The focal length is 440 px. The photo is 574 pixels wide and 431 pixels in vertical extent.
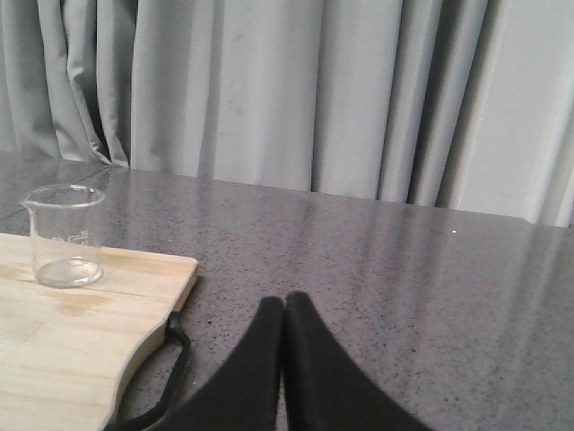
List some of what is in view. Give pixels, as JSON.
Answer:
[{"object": "beaker", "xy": [62, 235]}]

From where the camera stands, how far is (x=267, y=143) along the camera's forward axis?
2.292 feet

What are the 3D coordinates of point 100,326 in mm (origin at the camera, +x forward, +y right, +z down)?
(268, -115, 73)

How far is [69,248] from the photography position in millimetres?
301

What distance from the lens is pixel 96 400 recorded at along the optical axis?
0.21 metres

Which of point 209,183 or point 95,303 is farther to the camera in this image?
point 209,183

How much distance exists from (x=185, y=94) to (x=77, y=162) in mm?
202

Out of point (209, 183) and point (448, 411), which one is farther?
point (209, 183)

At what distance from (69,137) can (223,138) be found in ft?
0.80

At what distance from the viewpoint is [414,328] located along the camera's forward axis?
350 mm

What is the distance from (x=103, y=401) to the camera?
0.21m

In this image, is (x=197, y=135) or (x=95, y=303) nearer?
(x=95, y=303)

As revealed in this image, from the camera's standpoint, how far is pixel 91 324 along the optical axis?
0.27m

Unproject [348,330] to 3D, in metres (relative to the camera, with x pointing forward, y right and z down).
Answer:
(0.333, 0.044, 0.094)

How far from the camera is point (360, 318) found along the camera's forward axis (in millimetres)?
353

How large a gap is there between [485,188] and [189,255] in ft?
1.68

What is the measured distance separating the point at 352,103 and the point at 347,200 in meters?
0.15

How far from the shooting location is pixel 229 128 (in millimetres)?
729
